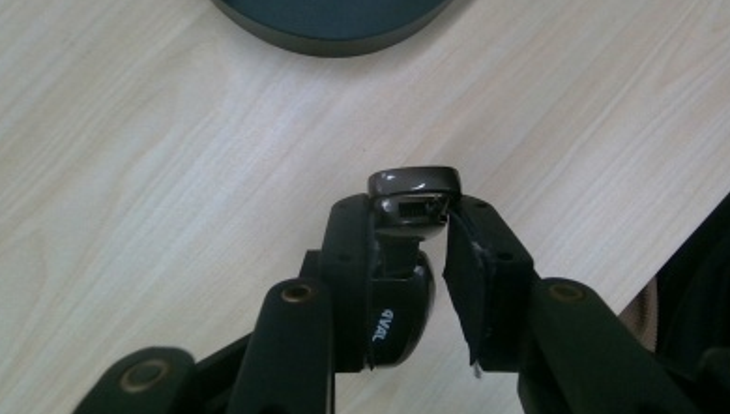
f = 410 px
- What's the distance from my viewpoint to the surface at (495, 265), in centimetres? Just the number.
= 7.5
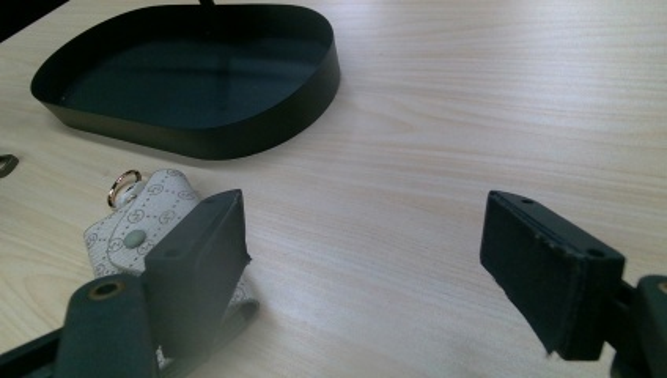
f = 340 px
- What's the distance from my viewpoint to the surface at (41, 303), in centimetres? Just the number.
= 19.0
